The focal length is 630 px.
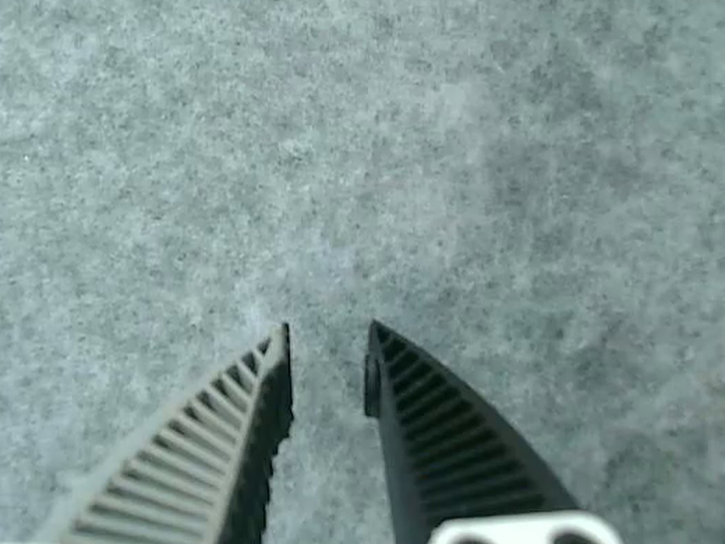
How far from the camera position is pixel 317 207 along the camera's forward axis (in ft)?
0.526

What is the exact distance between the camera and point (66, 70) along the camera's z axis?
0.161 m

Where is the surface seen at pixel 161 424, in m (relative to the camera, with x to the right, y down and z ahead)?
(-0.032, 0.024, 0.099)

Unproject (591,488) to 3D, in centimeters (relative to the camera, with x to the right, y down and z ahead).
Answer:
(5.3, 5.0, 14.9)

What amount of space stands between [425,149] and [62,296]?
0.098 metres

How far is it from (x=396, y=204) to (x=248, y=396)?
2.84 inches

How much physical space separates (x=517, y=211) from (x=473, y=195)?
0.48 inches

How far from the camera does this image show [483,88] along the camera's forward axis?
0.166 metres

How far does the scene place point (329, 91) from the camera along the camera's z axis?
16.4 cm

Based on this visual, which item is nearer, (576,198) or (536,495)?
(536,495)

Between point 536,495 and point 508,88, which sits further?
point 508,88

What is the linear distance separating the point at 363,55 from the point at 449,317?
7.2 cm

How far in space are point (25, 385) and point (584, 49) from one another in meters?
0.165

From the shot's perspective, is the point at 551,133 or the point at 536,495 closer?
the point at 536,495

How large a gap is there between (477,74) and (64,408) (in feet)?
0.435

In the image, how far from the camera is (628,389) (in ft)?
0.512

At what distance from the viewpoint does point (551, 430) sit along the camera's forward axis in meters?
0.155

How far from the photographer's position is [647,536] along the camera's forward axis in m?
0.147

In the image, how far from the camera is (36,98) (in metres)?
0.160

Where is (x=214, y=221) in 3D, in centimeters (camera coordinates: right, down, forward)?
(-3.7, -1.3, 15.9)

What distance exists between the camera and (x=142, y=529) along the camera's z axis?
8.0 cm
